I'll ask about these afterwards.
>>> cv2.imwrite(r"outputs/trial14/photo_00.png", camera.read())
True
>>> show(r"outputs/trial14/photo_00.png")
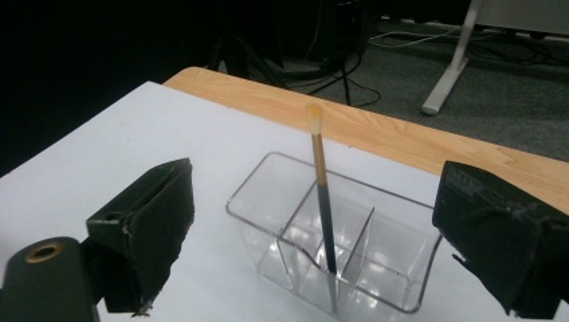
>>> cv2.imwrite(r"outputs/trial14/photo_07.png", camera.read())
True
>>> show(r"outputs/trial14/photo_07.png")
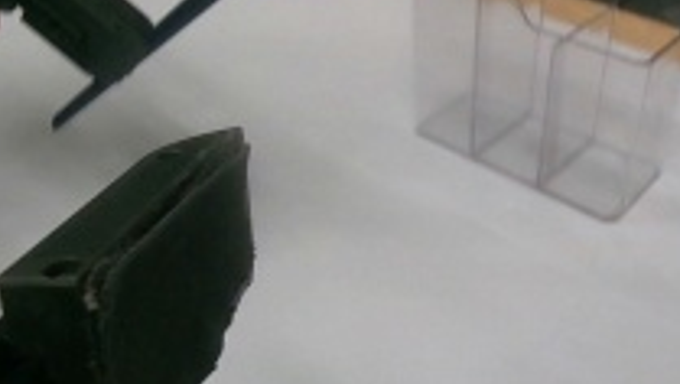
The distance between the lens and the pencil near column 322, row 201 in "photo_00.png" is 191 mm.
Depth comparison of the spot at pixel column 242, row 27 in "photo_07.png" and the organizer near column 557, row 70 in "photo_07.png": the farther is the spot at pixel column 242, row 27 in "photo_07.png".
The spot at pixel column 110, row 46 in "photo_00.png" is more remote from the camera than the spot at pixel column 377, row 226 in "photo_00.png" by 858 mm.
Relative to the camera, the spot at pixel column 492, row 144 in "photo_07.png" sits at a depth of 353 mm.
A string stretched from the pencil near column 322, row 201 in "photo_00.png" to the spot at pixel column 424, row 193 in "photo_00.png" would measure 160 mm.
